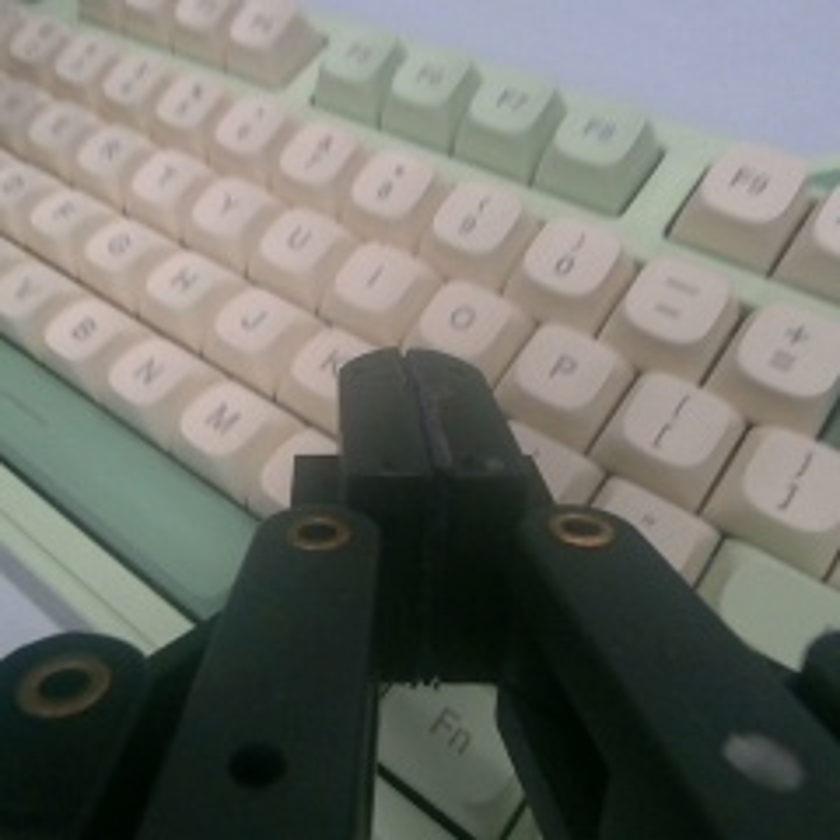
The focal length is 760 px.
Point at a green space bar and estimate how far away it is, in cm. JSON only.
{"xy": [134, 498], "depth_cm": 12.3}
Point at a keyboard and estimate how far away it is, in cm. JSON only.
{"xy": [134, 201], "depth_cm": 15.9}
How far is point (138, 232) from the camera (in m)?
0.152
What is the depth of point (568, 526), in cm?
7.5
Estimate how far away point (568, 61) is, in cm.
20.4
